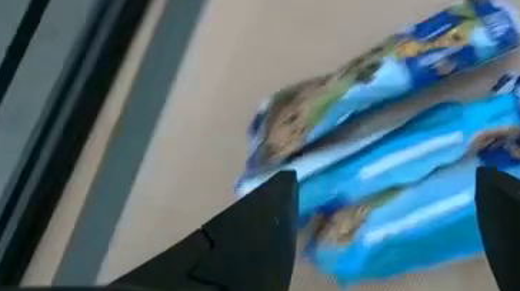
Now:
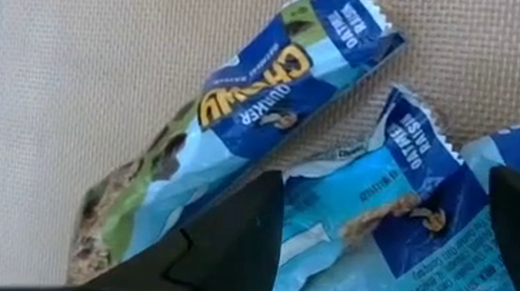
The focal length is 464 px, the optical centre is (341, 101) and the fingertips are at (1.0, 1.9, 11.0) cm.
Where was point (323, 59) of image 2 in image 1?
[478, 39]
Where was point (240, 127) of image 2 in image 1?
[418, 67]
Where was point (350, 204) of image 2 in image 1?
[481, 124]
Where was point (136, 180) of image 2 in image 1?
[342, 81]
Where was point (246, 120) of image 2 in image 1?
[422, 63]
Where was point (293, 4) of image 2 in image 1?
[459, 5]
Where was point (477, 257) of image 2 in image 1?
out of view
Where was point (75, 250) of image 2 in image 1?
[278, 118]
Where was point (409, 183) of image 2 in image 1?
[519, 119]
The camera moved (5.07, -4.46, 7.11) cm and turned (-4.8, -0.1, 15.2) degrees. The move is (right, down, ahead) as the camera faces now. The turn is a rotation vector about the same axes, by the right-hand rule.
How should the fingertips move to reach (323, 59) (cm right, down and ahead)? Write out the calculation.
In image 1: (478, 39)
Lens distortion: small
Corrected for the turn = (478, 39) rotated by (4.8, 0.1, -15.2) degrees = (455, -35)
Parallax in x = 455 - 323 = 132 px
Pixels from centre = 455 - 341 = 114 px
Depth = (focal length * move right - pixels from centre * move ahead) / parallax = (464 * 5.07 - 114 * 7.11) / 132 = (2352.48 - 810.54) / 132 = 1541.94 / 132 = 11.7 cm
Right of the camera = (x - centre x) * depth / focal length = (323 - 341) * 11.7 / 464 = -0.5 cm
Down from the camera = (y - centre y) * depth / focal length = (59 - 101) * 11.7 / 464 = -1.1 cm
From the fingertips = (right, down, depth) - fingertips = (-0.5, -1.1, 11.7) - (1.0, 1.9, 11.0) = (-1.5, -3.0, 0.7) cm
Would the fingertips close on that exact spot? no
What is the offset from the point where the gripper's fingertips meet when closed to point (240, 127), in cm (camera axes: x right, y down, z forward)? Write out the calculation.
In image 1: (418, 67)
Lens distortion: small
Corrected for the turn = (418, 67) rotated by (4.8, 0.1, -15.2) degrees = (403, 9)
Parallax in x = 403 - 240 = 163 px
Pixels from centre = 403 - 341 = 62 px
Depth = (focal length * move right - pixels from centre * move ahead) / parallax = (464 * 5.07 - 62 * 7.11) / 163 = (2352.48 - 440.82) / 163 = 1911.66 / 163 = 11.7 cm
Right of the camera = (x - centre x) * depth / focal length = (240 - 341) * 11.7 / 464 = -2.5 cm
Down from the camera = (y - centre y) * depth / focal length = (127 - 101) * 11.7 / 464 = 0.7 cm
From the fingertips = (right, down, depth) - fingertips = (-2.5, 0.7, 11.7) - (1.0, 1.9, 11.0) = (-3.5, -1.2, 0.7) cm
Would the fingertips close on that exact spot? maybe
